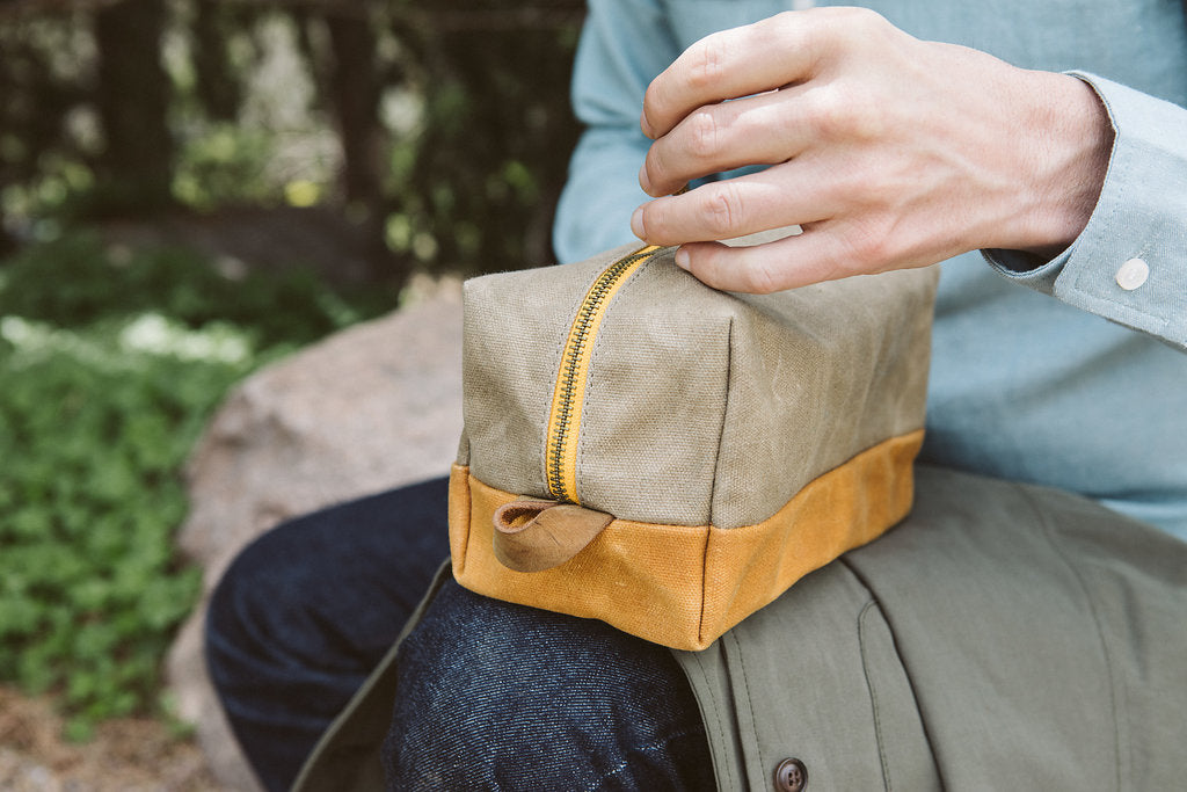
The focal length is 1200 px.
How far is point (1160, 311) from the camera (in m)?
0.46
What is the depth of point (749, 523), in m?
0.43
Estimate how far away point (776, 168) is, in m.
0.41
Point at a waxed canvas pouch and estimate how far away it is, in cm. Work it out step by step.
Pixel: (681, 438)
Edge pixels: (452, 481), (923, 389)
Span in pixels = sqrt((923 - 452)^2 + (481 - 389)^2) = 480 px
Real span: about 17.5 cm
Depth = focal length * real span / span in pixels = 1200 * 17.5 / 480 = 43.8 cm
